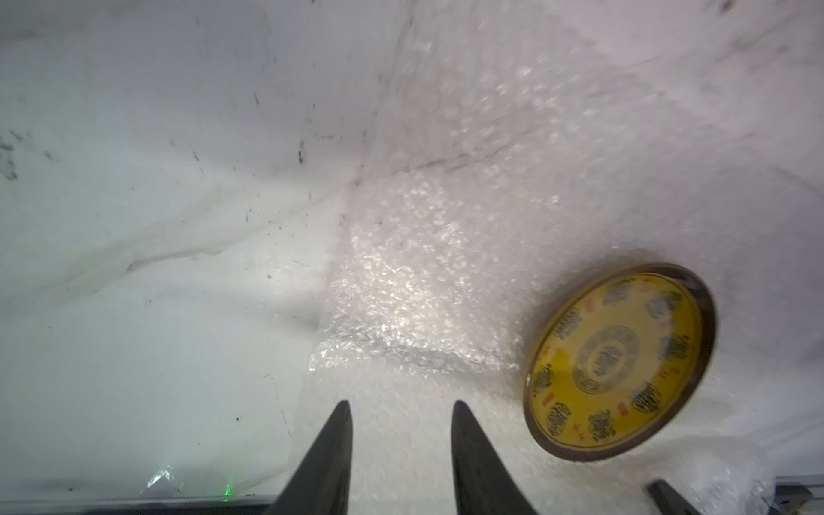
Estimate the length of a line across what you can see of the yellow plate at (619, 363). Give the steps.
Actual size ≈ 14.9 cm
Opposite edges: (535, 438), (703, 284)
Size in pixels = √((703 - 535)² + (438 - 284)²) = 228 px
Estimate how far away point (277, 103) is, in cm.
12.7
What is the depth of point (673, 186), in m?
0.162
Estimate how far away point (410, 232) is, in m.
0.157
